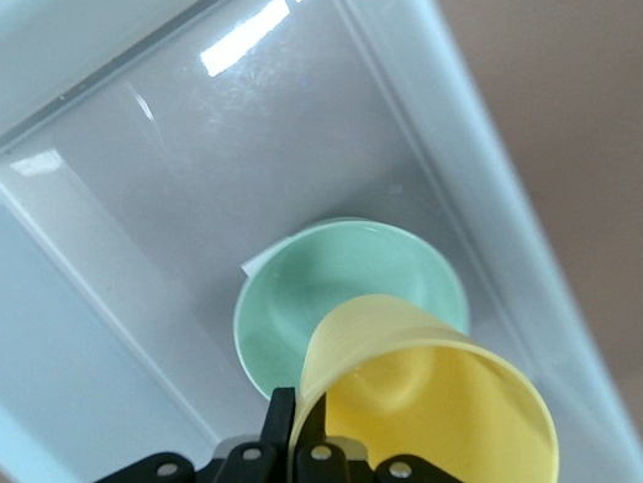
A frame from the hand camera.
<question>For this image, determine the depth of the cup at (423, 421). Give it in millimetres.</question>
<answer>208 mm from the camera.</answer>
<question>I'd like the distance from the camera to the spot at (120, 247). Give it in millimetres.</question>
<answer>I'd say 288 mm.</answer>
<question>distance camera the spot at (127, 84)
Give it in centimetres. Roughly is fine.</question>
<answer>Approximately 25 cm.</answer>
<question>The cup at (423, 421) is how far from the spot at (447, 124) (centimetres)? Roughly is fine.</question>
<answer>Around 16 cm.</answer>
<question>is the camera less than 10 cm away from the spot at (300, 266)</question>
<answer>No.</answer>
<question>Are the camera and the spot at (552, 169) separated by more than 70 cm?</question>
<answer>No.</answer>
